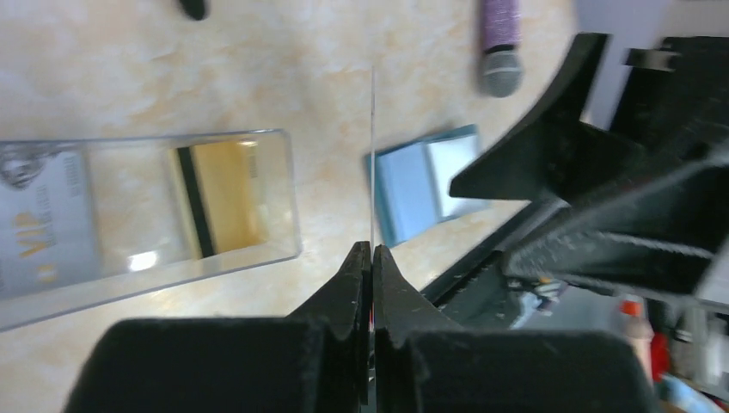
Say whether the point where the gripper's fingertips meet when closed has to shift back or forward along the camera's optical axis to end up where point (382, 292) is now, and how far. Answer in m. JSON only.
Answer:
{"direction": "back", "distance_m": 0.054}

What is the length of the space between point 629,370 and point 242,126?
314 mm

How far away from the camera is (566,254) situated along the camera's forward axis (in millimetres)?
156

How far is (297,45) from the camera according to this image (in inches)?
13.06

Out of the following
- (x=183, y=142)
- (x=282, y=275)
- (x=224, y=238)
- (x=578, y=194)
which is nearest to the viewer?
(x=578, y=194)

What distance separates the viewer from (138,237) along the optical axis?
26.7 cm

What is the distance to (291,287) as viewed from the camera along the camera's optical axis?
343 mm

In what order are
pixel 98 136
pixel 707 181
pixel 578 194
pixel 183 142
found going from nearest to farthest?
pixel 707 181
pixel 578 194
pixel 98 136
pixel 183 142

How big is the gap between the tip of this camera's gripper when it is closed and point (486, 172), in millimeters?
111

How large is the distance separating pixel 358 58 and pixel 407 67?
0.066m

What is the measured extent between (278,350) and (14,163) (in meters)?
0.289

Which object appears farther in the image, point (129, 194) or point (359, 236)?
point (359, 236)

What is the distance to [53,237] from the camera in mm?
238

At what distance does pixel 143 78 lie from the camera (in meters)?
0.263

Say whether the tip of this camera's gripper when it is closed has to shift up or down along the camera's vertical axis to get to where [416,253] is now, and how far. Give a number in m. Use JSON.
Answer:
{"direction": "down", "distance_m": 0.035}

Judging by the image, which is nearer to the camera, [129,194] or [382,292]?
[382,292]

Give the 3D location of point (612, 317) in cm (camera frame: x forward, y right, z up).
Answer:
(77.5, 51.0, -23.5)

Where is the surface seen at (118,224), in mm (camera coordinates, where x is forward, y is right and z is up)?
(259, -178, -12)

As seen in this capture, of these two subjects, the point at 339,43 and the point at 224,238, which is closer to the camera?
the point at 224,238

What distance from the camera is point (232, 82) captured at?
0.300m

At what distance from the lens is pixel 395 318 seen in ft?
0.253

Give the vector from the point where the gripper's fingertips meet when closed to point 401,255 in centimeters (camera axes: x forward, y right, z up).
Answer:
(27.0, 3.4, -3.5)

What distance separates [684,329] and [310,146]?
141.9cm

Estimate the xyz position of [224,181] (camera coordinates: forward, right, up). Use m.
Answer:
(0.300, -0.118, 0.020)

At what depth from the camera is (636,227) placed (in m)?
0.151

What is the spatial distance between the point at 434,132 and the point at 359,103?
110 mm

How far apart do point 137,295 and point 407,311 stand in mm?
261
